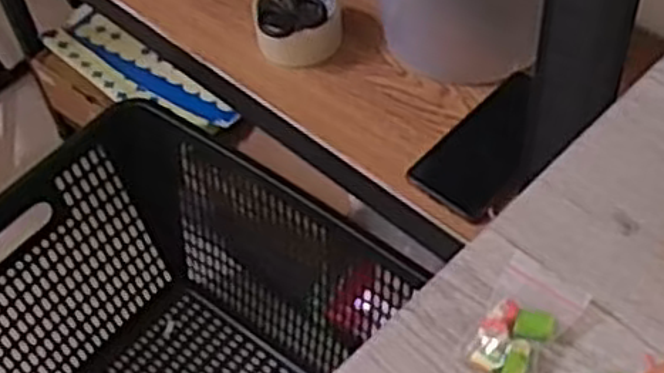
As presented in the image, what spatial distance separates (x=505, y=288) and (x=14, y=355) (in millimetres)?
928

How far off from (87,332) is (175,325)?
0.411ft

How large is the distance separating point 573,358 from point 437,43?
57.1 centimetres

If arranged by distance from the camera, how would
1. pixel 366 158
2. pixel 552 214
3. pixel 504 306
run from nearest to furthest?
pixel 504 306 < pixel 552 214 < pixel 366 158

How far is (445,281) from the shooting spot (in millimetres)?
436

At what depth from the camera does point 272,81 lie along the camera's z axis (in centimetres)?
93.2

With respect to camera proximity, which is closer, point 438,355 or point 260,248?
point 438,355

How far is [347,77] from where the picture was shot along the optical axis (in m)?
0.917

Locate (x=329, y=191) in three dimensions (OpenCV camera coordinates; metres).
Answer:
(-0.003, 0.006, 1.156)

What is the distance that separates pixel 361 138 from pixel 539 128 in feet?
1.053

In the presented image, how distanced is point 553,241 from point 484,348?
0.237ft

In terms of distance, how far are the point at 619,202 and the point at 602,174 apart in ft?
0.063

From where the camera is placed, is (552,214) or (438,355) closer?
(438,355)

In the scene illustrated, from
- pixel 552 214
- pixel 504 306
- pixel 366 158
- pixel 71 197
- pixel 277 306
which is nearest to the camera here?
pixel 504 306

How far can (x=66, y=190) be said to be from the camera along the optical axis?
3.792ft

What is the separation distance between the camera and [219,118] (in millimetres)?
1258

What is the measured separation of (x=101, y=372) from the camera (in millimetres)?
1297

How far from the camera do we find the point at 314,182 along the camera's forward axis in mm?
1190

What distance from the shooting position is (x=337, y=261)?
118.0 cm

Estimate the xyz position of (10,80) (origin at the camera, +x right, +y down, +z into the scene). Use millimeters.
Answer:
(-622, -205, 1794)

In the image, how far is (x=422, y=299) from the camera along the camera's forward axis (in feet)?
1.412

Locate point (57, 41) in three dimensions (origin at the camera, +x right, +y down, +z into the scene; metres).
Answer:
(-0.419, -0.220, 1.412)

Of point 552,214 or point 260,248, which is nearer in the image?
point 552,214
